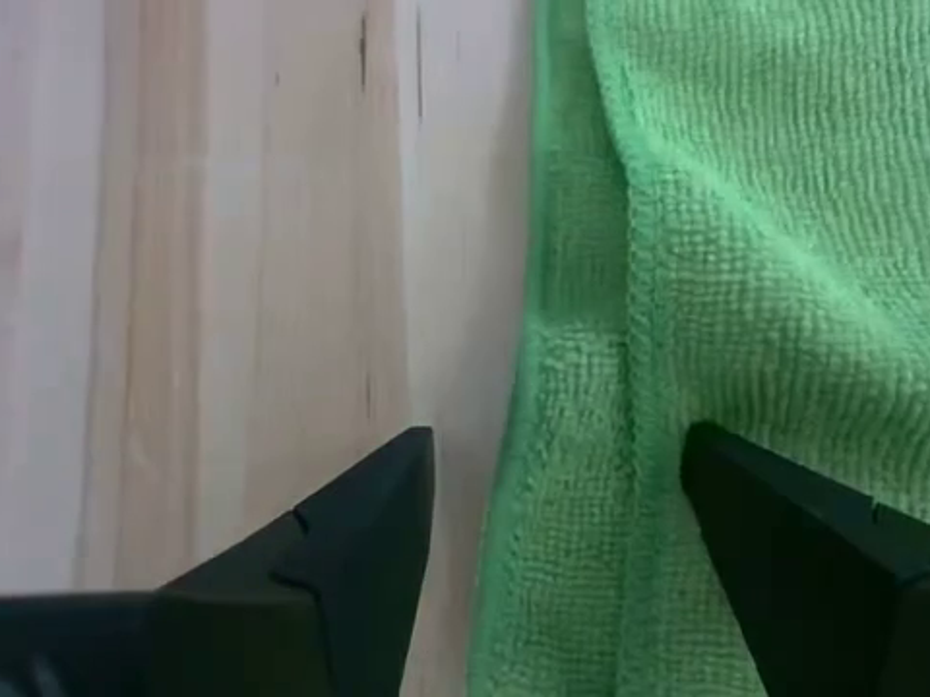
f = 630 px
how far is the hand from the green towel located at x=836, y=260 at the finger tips 2.1 inches
